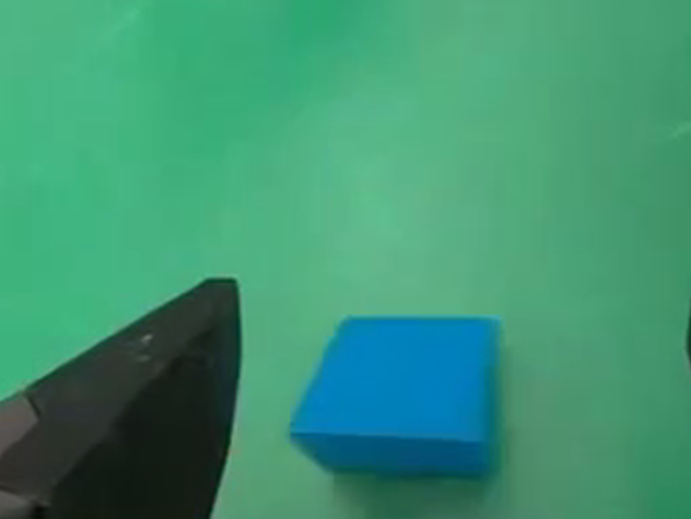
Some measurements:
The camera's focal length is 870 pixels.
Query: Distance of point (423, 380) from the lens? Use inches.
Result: around 5.8 in
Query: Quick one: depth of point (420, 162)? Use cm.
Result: around 18.1 cm
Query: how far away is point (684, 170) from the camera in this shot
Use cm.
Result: around 16.8 cm
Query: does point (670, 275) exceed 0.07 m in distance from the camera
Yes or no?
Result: yes
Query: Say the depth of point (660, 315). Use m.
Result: around 0.157 m
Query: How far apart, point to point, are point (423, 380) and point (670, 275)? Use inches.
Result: around 2.0 in
